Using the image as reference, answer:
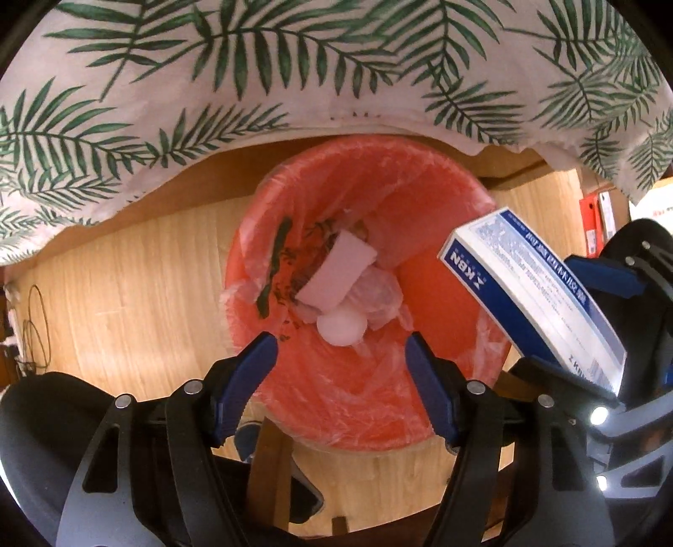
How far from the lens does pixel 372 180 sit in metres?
0.250

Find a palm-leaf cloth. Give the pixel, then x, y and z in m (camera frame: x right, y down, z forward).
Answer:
(295, 63), at (-0.020, -0.109, 0.100)

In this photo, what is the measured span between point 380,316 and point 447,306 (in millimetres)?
121

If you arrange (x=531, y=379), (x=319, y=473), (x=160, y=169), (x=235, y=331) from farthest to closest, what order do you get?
1. (x=319, y=473)
2. (x=235, y=331)
3. (x=160, y=169)
4. (x=531, y=379)

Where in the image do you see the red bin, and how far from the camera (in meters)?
(442, 211), 0.269 meters

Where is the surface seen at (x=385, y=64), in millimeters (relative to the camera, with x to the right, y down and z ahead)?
(28, -116, 106)

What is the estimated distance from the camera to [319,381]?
279mm

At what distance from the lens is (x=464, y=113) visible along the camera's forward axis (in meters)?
0.144

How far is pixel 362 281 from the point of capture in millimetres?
408

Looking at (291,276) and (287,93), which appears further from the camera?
(291,276)

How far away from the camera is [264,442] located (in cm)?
32.1

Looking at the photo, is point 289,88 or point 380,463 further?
point 380,463

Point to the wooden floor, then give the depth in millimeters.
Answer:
(126,286), 450 millimeters

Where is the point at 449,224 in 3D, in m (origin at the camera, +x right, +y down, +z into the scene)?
(0.137, -0.060, 0.281)

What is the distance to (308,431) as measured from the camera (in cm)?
20.0

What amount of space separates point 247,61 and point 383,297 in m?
0.370

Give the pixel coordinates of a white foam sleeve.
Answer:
[338, 270]

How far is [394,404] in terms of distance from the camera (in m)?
0.262

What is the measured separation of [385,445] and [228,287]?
0.685ft

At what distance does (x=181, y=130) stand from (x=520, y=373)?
0.231 meters

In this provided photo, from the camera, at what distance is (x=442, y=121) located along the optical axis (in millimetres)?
160
